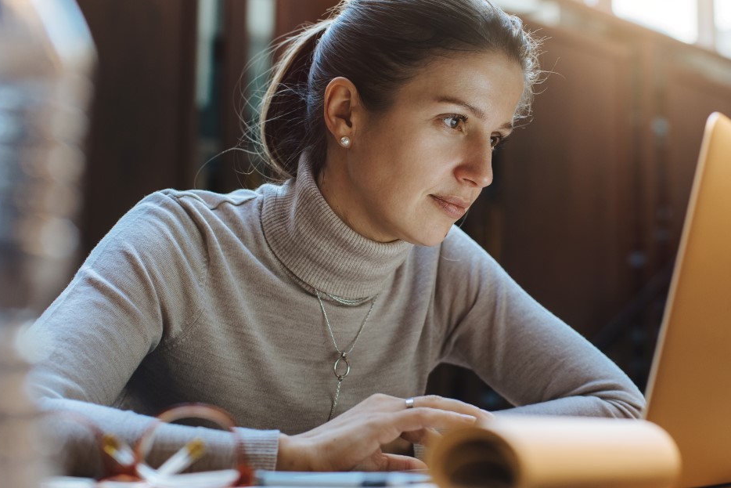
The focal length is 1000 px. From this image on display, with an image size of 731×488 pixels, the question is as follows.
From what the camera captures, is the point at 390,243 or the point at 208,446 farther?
the point at 390,243

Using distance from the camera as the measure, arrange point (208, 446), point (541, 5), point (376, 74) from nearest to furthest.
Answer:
point (208, 446) < point (376, 74) < point (541, 5)

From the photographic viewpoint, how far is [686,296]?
30.6 inches

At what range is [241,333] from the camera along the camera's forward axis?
1.47 metres

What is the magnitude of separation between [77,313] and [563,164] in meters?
4.19

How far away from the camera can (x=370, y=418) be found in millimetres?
1024

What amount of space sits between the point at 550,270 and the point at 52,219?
470 cm

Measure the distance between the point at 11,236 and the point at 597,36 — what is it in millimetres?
5325

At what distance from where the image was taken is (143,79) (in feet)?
11.9

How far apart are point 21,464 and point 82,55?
195 millimetres

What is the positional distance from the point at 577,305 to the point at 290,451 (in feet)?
14.1

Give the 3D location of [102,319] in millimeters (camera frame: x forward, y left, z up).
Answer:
(1236, 322, -93)

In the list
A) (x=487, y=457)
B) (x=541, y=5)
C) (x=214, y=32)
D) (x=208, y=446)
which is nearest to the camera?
(x=487, y=457)

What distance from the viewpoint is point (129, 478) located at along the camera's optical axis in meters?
0.80

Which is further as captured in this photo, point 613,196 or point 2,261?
point 613,196

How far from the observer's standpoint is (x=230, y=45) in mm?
3845

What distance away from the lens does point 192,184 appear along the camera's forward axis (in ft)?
12.1

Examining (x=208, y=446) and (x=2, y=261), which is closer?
(x=2, y=261)

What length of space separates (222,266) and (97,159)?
2174 millimetres

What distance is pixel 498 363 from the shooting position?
168 cm

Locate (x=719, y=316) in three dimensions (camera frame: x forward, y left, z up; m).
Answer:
(0.83, -0.30, -0.06)

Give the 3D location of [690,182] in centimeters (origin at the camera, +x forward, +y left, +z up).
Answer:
(562, -185, 35)

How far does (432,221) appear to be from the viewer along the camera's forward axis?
5.12ft
